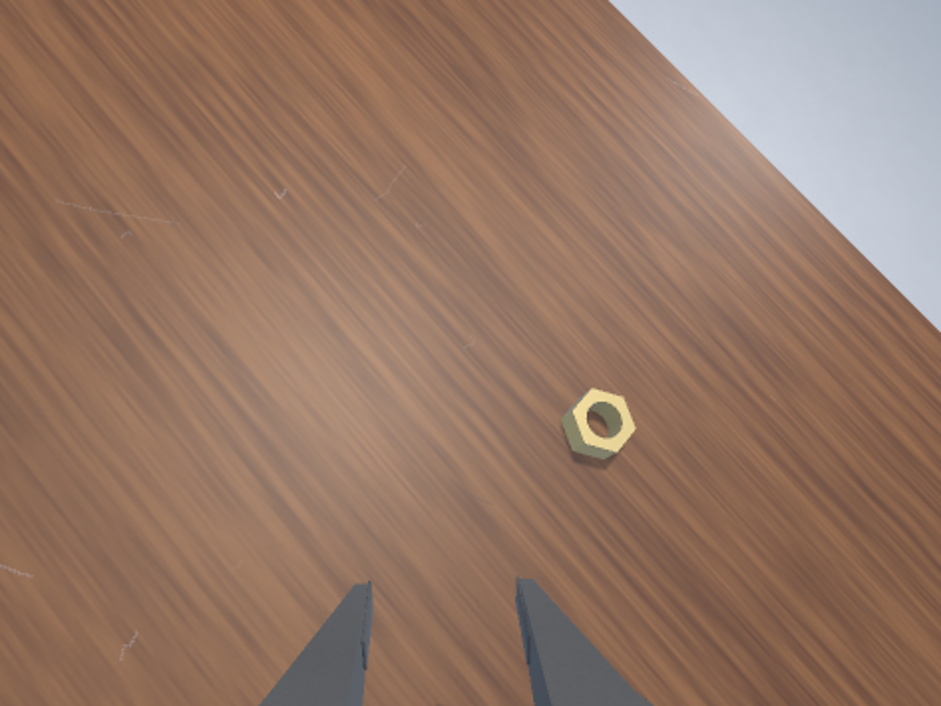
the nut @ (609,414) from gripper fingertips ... 10.8 cm
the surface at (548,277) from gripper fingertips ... 13.8 cm
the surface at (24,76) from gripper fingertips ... 21.8 cm
